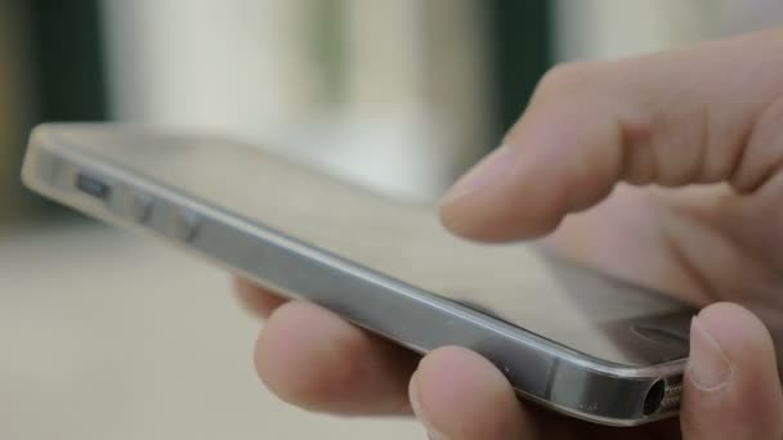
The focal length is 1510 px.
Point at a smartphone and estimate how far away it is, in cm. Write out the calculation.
Position in the image: (377, 263)
Edge pixels: (32, 134), (681, 376)
Span in pixels = sqrt((681 - 32)^2 + (376 - 134)^2) = 693 px
Actual span ≈ 11.3 cm
Depth = focal length * actual span / span in pixels = 1510 * 11.3 / 693 = 24.6 cm
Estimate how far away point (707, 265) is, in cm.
28.8
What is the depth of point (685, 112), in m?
0.24
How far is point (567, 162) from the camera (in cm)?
24.1
